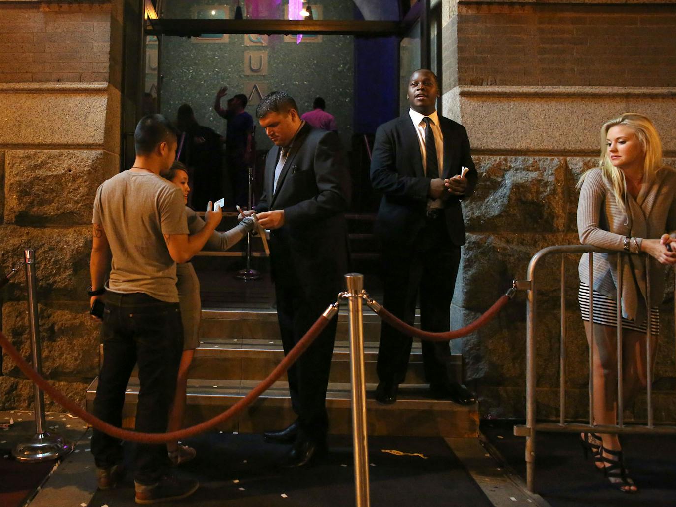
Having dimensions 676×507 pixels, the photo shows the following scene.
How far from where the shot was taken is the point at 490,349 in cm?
500

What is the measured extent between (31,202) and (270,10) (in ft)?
27.4

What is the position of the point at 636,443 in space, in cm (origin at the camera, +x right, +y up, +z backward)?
(201, -128, -444)

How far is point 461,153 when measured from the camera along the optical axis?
15.1 ft

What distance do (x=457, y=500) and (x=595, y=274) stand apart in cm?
149

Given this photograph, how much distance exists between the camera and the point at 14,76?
512 cm

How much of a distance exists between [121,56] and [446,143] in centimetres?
285

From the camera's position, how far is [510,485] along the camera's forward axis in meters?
3.76

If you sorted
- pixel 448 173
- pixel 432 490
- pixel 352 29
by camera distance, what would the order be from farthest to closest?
pixel 352 29 > pixel 448 173 > pixel 432 490

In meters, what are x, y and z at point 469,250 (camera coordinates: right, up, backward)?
(0.99, 0.02, -5.01)

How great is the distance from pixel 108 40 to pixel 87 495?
336 centimetres

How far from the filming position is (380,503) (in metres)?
3.48

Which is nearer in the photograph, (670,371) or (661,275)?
(661,275)

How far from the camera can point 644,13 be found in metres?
5.10

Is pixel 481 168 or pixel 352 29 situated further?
pixel 352 29

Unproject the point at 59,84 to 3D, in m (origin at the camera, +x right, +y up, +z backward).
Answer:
(-2.12, 1.28, -5.06)

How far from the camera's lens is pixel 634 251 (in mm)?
3593

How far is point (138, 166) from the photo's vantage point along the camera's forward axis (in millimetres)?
3418

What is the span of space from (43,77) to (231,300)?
241 centimetres

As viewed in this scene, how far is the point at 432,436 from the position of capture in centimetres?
458

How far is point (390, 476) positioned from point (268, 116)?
221 cm

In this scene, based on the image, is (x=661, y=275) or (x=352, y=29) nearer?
(x=661, y=275)

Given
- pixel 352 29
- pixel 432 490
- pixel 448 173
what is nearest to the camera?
pixel 432 490
